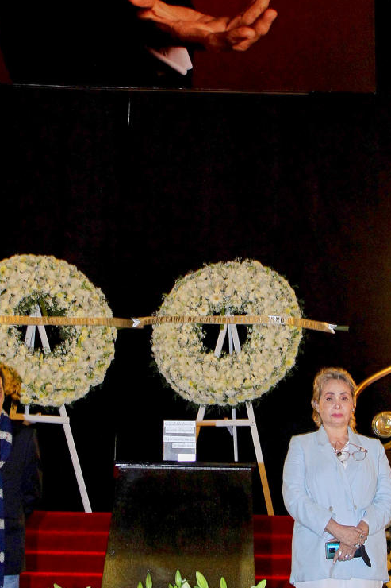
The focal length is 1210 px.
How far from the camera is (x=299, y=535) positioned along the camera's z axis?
4.27 metres

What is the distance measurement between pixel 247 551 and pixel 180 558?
238 mm

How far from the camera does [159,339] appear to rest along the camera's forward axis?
317 inches

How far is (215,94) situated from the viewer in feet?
28.7

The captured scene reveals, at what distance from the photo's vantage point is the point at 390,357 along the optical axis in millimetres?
8433

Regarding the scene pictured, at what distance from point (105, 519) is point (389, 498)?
117 inches

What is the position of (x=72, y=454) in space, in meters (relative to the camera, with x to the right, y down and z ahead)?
(-0.81, 1.05, 8.05)

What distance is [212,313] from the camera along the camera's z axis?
26.4 feet

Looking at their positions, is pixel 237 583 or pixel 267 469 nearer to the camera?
pixel 237 583

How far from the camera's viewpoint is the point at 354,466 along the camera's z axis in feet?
14.1

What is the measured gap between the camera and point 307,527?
4214 millimetres

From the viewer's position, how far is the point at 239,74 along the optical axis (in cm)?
869

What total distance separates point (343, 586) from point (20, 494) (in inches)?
52.9

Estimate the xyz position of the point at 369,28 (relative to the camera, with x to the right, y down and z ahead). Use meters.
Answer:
(1.27, -1.93, 8.71)

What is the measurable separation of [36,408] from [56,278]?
42.7 inches

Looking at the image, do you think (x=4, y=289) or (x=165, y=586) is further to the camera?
(x=4, y=289)

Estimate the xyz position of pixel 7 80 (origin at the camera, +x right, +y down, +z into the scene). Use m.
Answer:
(-1.36, -1.53, 8.61)

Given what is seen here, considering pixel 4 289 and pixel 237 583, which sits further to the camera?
pixel 4 289

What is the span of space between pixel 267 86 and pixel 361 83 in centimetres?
67

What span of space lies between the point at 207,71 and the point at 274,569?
3891 mm

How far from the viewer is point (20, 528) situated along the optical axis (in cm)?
473
